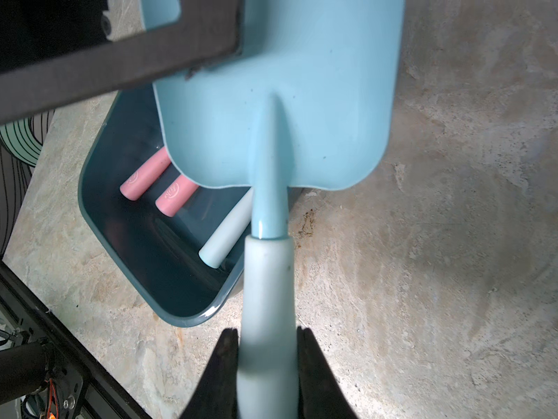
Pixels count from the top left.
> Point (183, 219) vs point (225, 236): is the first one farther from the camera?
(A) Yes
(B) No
(A) Yes
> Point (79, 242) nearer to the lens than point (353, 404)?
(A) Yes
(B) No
(B) No
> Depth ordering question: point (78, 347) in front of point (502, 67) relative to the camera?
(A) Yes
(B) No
(B) No
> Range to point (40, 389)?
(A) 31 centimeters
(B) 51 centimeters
(A) 31 centimeters
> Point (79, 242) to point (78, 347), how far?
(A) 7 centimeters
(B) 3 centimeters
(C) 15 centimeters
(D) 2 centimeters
(C) 15 centimeters
